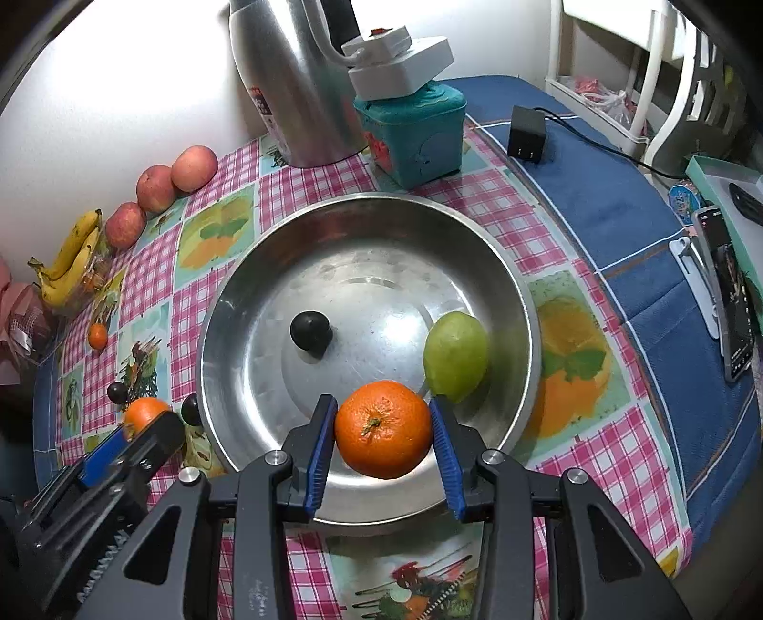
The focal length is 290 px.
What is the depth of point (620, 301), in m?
0.176
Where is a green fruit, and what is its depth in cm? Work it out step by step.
Position in the image: (457, 341)
Edges: (425, 345), (486, 368)
Size in pixels = sqrt((486 - 425)**2 + (368 - 345)**2) = 65 px
Physical size ~ 3.8 cm
Depth = focal length * physical size / size in pixels = 290 * 3.8 / 65 = 17.0 cm
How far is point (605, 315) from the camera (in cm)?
17.6
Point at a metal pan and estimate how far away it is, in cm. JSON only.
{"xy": [382, 263], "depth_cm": 22.4}
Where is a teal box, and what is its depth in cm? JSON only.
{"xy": [414, 134], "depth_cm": 19.3}
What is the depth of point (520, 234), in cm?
21.3
